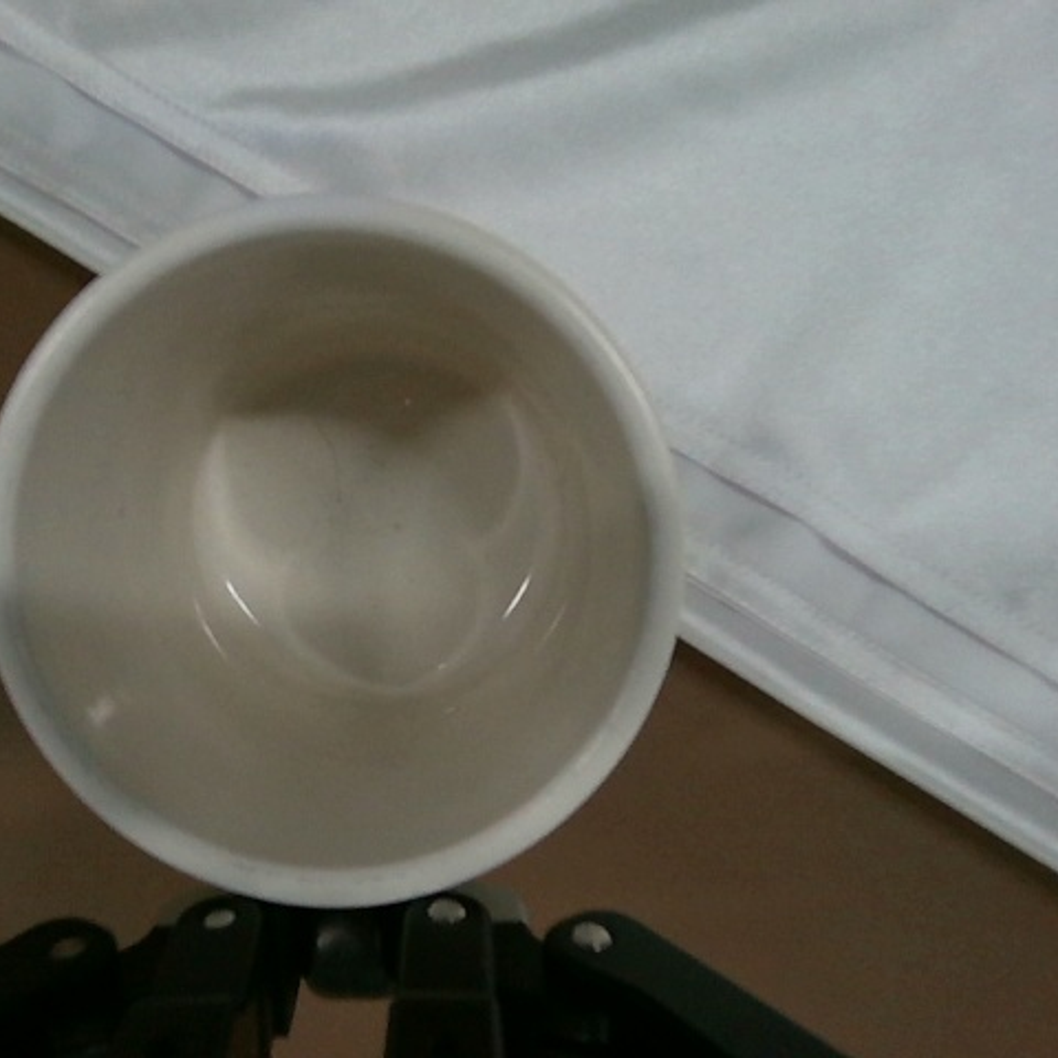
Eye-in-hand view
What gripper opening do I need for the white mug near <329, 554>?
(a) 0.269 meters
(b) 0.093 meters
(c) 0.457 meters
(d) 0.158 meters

b

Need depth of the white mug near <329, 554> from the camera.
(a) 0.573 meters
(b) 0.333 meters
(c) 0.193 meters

c

